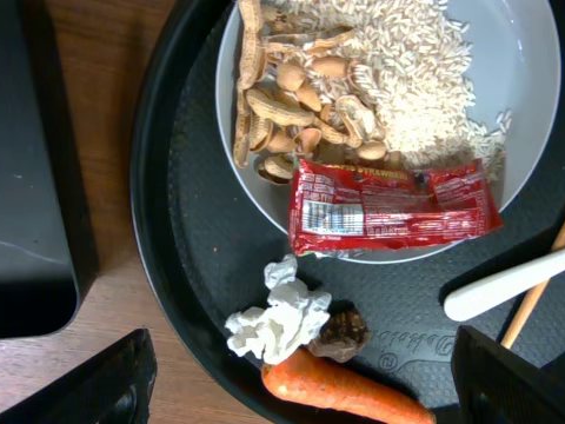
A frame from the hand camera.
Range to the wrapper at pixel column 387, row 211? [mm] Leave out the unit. 195
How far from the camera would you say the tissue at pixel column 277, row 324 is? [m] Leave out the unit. 0.227
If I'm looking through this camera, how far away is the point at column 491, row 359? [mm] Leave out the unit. 74
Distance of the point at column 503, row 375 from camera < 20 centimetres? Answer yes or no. yes
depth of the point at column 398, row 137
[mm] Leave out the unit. 212
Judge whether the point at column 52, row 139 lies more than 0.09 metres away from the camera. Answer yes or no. yes
